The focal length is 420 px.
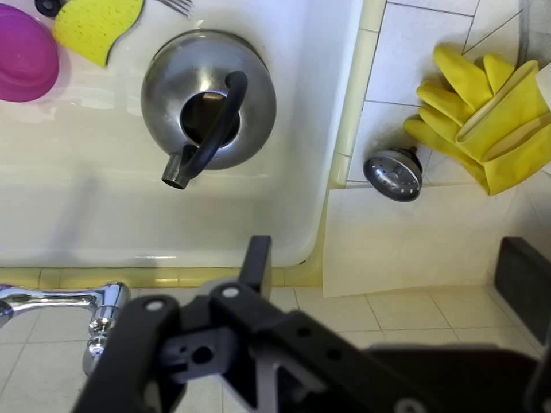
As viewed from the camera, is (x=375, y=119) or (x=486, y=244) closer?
(x=375, y=119)

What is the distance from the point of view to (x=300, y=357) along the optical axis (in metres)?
0.083

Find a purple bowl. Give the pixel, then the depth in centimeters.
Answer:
[14, 54], 59.6 centimeters

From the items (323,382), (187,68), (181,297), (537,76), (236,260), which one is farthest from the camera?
(236,260)

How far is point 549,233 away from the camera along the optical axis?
2.117ft

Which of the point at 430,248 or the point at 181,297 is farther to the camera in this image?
the point at 430,248

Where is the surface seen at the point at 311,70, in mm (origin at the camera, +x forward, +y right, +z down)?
(590, 51, -191)

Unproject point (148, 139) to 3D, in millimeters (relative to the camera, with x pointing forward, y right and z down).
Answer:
(660, -193, -103)

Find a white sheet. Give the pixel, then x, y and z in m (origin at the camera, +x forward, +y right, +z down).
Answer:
(403, 247), at (0.627, 0.195, 0.062)

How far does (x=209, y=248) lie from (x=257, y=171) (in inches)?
6.44

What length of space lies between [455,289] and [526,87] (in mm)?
339

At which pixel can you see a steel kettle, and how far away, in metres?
(179,81), 0.548 metres

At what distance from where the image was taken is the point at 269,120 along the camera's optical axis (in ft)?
1.987

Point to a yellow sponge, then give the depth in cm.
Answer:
(100, 23), 57.2 cm

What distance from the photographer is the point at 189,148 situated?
1.824ft

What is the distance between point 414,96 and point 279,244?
0.948 feet

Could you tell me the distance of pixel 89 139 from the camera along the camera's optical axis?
65.6 cm

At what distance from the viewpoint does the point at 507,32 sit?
0.481m

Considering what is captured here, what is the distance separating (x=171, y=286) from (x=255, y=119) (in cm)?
26.4

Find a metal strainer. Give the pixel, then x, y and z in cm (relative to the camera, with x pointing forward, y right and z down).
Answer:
(392, 178), at (53.1, 15.0, -3.7)

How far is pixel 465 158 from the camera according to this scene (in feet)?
1.727

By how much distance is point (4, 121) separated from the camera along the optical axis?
2.087 feet
